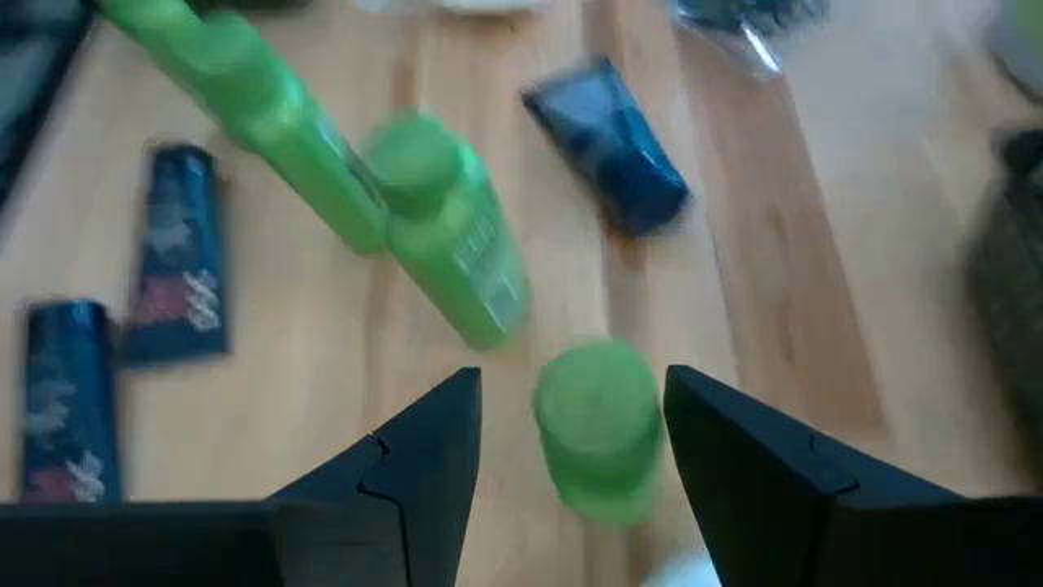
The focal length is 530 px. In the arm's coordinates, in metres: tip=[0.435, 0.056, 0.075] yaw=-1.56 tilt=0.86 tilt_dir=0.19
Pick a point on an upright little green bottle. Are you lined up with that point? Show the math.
Upright little green bottle: pixel (595, 432)
Spot straight below the gripper: (583, 383)
Offset right in the picture ≈ 0.003 m
Offset up in the picture ≈ -0.014 m
Picture right, in the arm's axes = (cos(yaw), sin(yaw)) = (cos(-1.56), sin(-1.56)) = (0.011, -1.000)
Picture up, in the arm's axes = (-sin(yaw), cos(yaw)) = (1.000, 0.011)
Move = offset right * picture right + offset up * picture up = 0.003 * (0.011, -1.000) + (-0.014) * (1.000, 0.011) = (-0.014, -0.003) m
New position = tip + move = (0.435, 0.056) + (-0.014, -0.003) = (0.421, 0.053) m
Distance to move = sqrt((-0.014)^2 + (-0.003)^2) = 0.014 m
Lined up (within 0.02 m)? 0.014 < 0.02, so yes
